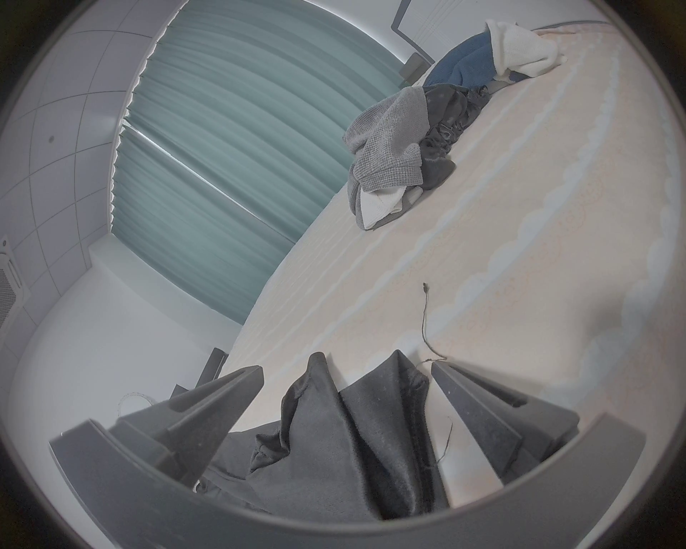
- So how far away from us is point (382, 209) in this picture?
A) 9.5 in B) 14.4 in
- A
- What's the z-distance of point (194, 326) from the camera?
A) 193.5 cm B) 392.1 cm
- A
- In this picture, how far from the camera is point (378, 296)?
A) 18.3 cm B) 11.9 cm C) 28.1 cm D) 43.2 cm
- A
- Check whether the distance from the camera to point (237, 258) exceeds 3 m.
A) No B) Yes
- A
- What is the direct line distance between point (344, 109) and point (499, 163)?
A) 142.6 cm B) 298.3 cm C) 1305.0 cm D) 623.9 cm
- A
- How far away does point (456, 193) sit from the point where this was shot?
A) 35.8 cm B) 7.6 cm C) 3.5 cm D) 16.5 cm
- D
